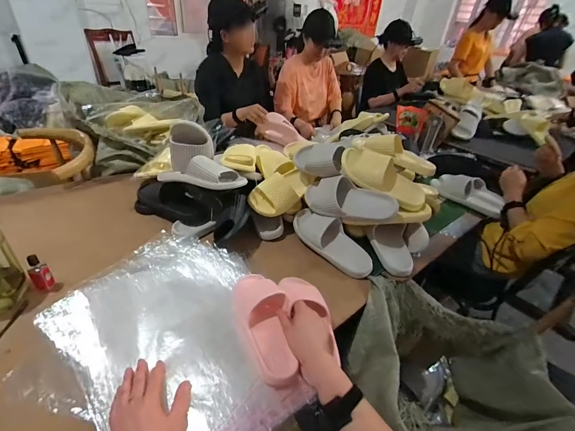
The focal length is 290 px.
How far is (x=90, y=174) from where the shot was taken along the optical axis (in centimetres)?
111.7

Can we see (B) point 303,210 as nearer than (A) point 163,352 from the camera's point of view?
No

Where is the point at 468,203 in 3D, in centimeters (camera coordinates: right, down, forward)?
(73.1, -4.9, 117.3)

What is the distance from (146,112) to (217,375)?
3.785ft

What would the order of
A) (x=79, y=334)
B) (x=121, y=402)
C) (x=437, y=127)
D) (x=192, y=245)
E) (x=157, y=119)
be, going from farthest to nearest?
(x=437, y=127)
(x=157, y=119)
(x=192, y=245)
(x=79, y=334)
(x=121, y=402)

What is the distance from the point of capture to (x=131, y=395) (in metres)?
0.445

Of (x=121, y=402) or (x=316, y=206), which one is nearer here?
(x=121, y=402)

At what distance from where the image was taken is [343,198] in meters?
0.797

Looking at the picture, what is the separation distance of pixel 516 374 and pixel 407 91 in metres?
2.044

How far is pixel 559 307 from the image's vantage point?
2.006m

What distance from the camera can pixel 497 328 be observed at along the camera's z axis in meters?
0.947

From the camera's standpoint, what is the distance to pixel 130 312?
569mm

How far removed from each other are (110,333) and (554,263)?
7.718 feet

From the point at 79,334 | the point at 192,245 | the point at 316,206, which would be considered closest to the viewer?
the point at 79,334

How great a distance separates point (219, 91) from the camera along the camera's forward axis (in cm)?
146.9

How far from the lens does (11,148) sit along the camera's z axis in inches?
76.97

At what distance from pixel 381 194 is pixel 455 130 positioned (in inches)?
47.95

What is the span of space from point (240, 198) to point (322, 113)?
152.1 centimetres

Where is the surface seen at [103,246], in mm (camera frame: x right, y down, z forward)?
(-455, 78, 720)

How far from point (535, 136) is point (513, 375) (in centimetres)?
152.7

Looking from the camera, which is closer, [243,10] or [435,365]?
[435,365]

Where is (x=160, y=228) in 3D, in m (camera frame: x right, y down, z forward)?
(-0.366, 0.037, 0.839)

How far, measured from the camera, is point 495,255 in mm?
1074
